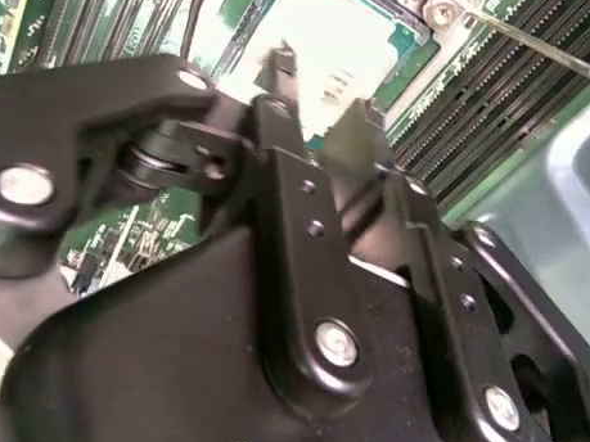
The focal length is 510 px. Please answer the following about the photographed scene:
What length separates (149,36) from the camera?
156 mm

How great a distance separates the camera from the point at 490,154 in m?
0.188

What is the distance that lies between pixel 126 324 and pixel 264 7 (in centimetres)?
11.4

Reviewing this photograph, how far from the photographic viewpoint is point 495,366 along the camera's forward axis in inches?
3.26

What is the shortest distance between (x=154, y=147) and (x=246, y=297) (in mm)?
46

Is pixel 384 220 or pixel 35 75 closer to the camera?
pixel 35 75

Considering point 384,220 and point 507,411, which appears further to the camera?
point 384,220

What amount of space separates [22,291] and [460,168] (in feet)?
0.532

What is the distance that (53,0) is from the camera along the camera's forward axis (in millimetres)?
147

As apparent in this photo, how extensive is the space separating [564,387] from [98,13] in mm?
155

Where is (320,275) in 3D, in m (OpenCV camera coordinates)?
(0.004, 0.008, 0.078)

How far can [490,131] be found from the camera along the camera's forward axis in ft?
0.596

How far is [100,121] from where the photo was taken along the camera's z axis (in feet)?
0.283

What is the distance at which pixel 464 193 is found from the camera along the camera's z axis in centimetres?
20.0

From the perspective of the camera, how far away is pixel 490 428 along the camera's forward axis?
0.071 meters

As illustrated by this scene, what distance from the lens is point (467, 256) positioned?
11.0cm

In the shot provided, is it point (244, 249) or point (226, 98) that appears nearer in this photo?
point (244, 249)

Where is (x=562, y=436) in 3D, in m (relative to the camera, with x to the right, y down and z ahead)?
(0.049, 0.039, 0.095)

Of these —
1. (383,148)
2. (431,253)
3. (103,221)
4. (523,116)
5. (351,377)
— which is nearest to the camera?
(351,377)

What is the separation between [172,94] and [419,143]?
0.353ft

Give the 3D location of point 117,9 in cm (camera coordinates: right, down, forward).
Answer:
(-5.3, -6.4, 15.0)

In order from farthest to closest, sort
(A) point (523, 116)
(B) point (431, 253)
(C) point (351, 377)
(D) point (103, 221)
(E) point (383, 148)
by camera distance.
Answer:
(D) point (103, 221) > (A) point (523, 116) > (E) point (383, 148) > (B) point (431, 253) > (C) point (351, 377)

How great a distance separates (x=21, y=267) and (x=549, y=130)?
17.7cm
